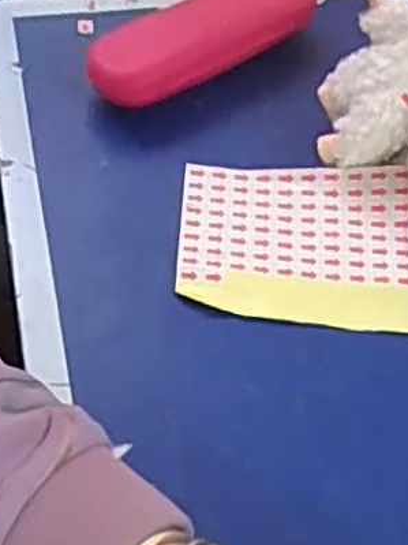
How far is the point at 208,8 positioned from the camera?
21.29 inches

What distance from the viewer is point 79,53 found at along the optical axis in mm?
535

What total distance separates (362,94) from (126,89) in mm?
126

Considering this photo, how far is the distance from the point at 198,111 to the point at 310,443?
210 mm

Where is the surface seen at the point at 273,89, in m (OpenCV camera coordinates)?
(0.039, -0.104, 0.531)

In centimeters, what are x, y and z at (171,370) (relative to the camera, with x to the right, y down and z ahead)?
(-1.6, 4.7, 42.2)

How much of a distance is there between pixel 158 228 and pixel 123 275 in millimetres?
35

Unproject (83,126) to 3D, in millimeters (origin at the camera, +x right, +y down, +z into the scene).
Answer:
(-68, -81, 507)

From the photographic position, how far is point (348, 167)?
0.490m

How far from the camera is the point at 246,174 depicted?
0.494 meters

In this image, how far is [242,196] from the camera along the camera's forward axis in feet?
1.596

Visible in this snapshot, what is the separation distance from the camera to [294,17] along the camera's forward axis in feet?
1.784

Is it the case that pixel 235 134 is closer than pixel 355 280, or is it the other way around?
pixel 355 280

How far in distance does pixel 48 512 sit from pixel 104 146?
0.235m

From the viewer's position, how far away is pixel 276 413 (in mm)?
409

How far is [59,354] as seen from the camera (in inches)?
16.44

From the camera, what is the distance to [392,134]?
0.475 metres

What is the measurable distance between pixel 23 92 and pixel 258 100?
135mm

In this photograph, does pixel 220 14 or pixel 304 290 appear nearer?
pixel 304 290

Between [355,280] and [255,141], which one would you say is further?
[255,141]

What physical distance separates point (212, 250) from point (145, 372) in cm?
7.8
